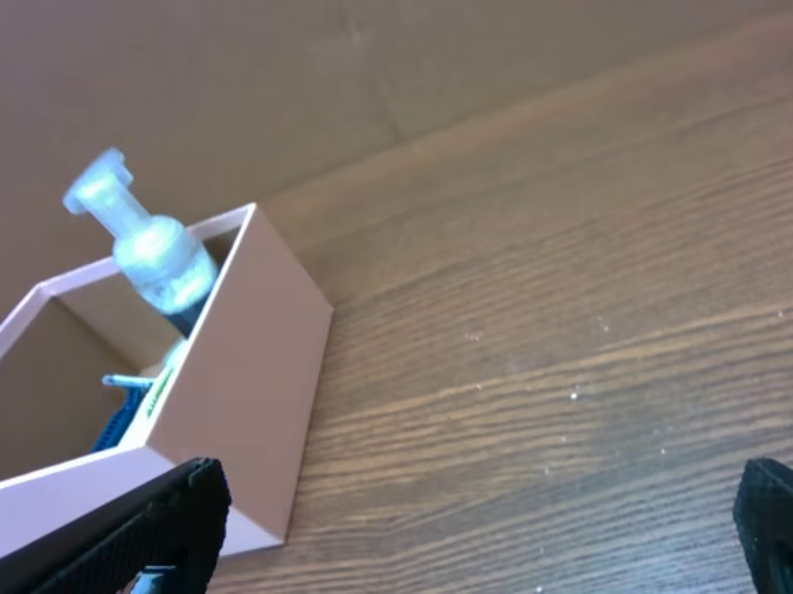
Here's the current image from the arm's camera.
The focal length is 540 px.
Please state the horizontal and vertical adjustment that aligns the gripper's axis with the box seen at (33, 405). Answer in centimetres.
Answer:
You'd move 29.9 cm left and 14.5 cm down.
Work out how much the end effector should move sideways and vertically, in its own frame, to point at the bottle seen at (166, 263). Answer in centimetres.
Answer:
It's 17.9 cm left and 4.0 cm down.
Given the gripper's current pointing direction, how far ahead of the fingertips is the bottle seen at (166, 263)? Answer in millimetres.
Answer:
Estimated 214 mm.
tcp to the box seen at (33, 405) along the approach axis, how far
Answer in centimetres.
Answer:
Estimated 22.1 cm.
